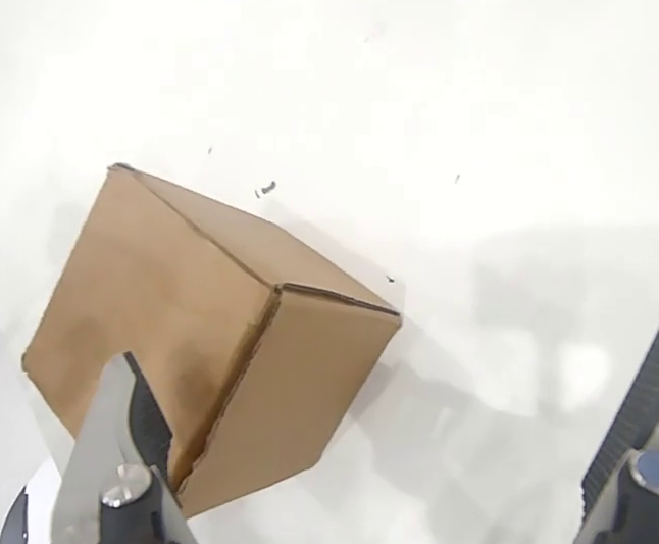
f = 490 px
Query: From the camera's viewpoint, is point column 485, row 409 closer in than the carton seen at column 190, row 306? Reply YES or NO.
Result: NO.
